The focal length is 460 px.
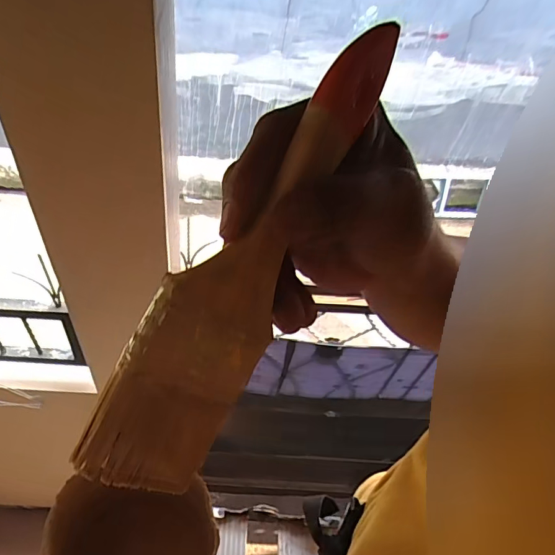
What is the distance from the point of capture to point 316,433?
196.4 centimetres

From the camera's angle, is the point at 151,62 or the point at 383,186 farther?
the point at 151,62

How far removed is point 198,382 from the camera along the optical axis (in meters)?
0.180

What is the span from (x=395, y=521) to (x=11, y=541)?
251.3 cm

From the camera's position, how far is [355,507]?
425 millimetres

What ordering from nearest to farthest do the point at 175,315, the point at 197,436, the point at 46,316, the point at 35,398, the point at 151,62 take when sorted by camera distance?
1. the point at 175,315
2. the point at 197,436
3. the point at 151,62
4. the point at 46,316
5. the point at 35,398

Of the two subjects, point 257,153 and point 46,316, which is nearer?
point 257,153

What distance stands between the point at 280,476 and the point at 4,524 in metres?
1.434

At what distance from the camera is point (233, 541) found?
0.527m

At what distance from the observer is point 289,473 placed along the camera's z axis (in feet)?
7.388

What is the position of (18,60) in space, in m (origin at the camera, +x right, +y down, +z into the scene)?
(-0.284, -0.234, 0.494)

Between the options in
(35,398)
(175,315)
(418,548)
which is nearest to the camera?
(175,315)

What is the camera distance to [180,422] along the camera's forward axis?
0.587 ft

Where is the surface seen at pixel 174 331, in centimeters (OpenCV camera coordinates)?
(-3.9, 2.1, 16.6)

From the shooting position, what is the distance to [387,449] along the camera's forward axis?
6.596 ft

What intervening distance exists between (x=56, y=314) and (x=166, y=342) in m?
1.021

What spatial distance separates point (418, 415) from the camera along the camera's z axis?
1.747 m

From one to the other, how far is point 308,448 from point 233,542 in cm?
158.9

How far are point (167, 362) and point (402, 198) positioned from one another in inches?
4.71

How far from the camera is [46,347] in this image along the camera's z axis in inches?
46.93

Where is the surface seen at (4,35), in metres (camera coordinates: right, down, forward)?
(-0.288, -0.250, 0.474)

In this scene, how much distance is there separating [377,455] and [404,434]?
0.626 ft
